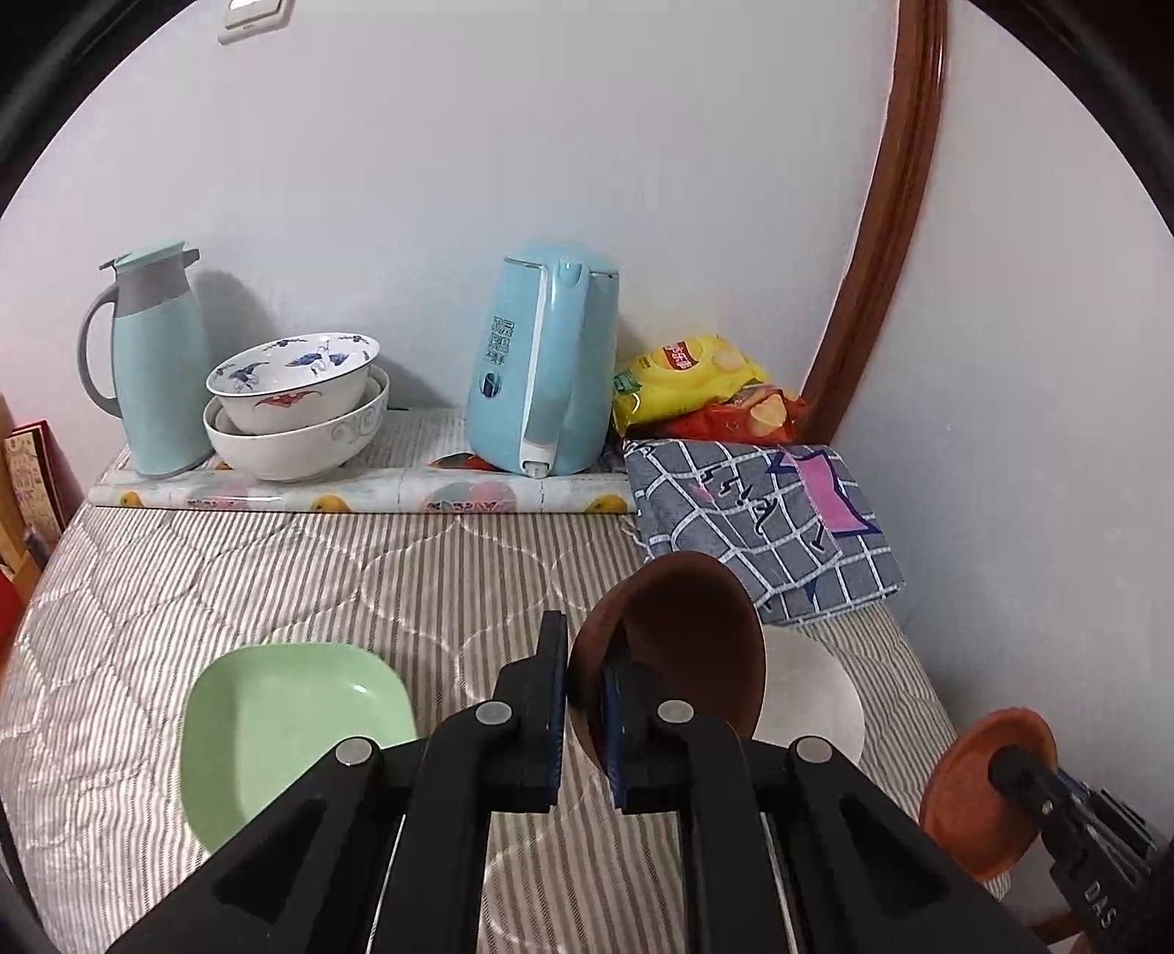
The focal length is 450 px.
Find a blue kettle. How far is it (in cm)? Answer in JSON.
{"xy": [544, 365], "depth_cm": 31.0}
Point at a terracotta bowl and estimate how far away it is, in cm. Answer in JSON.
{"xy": [687, 617], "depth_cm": 13.2}
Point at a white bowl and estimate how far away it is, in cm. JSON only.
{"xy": [315, 385], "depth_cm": 30.7}
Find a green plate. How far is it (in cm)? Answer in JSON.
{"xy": [266, 710], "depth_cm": 20.6}
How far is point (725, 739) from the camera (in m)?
0.068
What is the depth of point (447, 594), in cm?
32.3
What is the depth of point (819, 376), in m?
0.584
